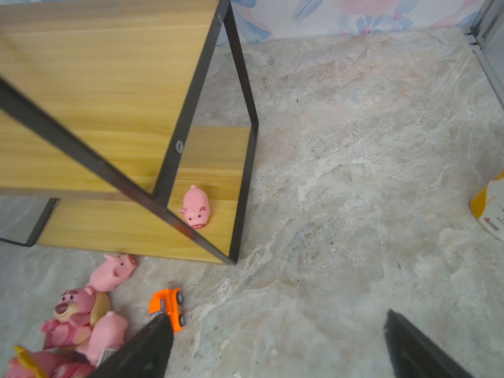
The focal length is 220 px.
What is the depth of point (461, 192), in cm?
28.5
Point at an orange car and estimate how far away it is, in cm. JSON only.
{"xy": [167, 300], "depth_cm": 24.4}
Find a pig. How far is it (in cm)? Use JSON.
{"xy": [195, 210], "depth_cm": 26.9}
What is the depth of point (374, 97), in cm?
36.8
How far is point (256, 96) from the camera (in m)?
0.394
